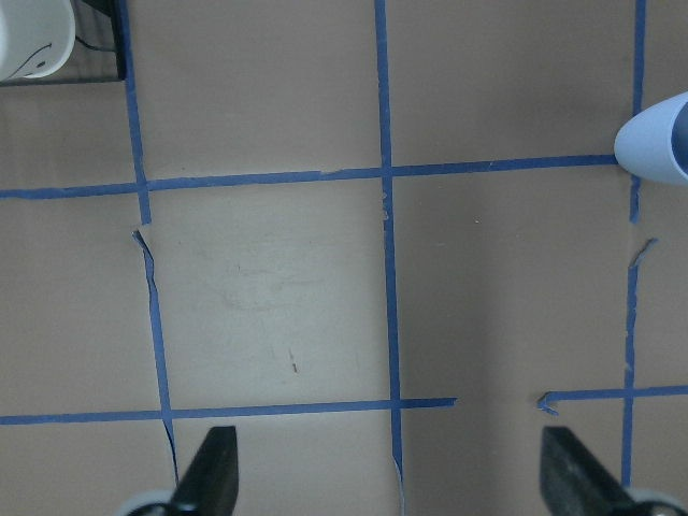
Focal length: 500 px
- camera to the spot at pixel <165, 341> distance pls
In centimetres, please.
- The spot at pixel <165, 341> sits about 52.0 cm away.
- From the camera, how far is the spot at pixel <608, 242> (centimetres)?
- Its depth is about 49.5 cm.
- What's the depth to the spot at pixel <96, 61> (centimetres)?
- Close to 47.2 cm.
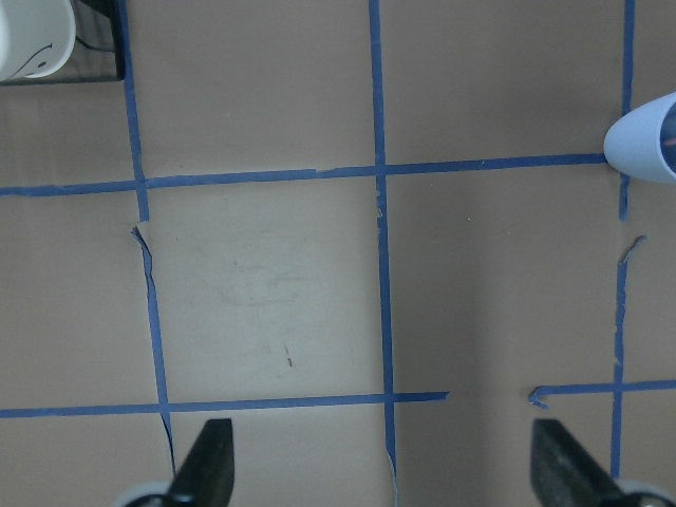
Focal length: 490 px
- camera to the spot at pixel <559, 359> distance pls
In centimetres, please.
- The spot at pixel <559, 359> sits about 51.5 cm away.
- From the camera, how far is the spot at pixel <432, 268> (centimetres)?
- Its depth is about 50.4 cm.
- What's the depth to the spot at pixel <501, 420> (centimetres)?
- Close to 52.7 cm.
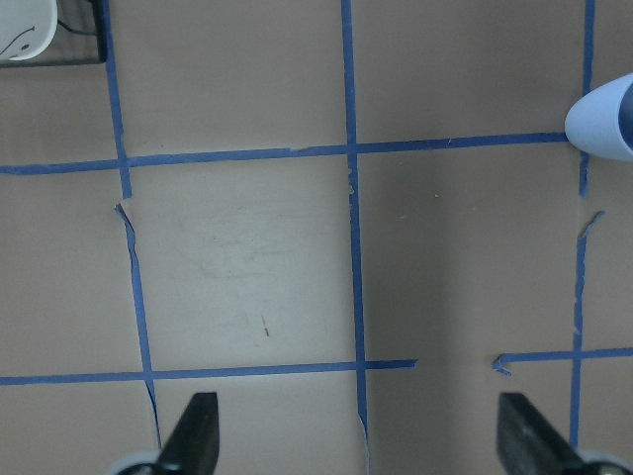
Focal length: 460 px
- camera to the spot at pixel <586, 271> distance pls
In centimetres, please.
- The spot at pixel <586, 271> sits about 49.7 cm away.
- From the camera, how far is the spot at pixel <524, 280> (centimetres)?
- Its depth is about 50.0 cm.
- What's the depth to the spot at pixel <513, 45> (centimetres)?
- Close to 46.0 cm.
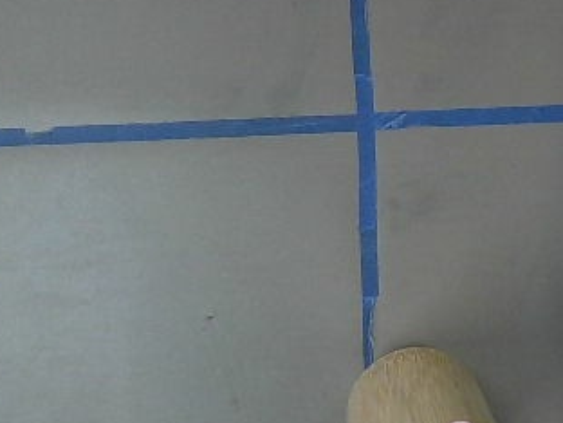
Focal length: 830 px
- camera to the spot at pixel <199, 127> distance pls
In centimetres, please.
- The spot at pixel <199, 127> sits about 48.0 cm away.
- From the camera, how far is the spot at pixel <100, 418> (centimetres)?
- Its depth is about 51.8 cm.
- What's the depth to the spot at pixel <313, 362> (centimetres)?
- Close to 50.1 cm.
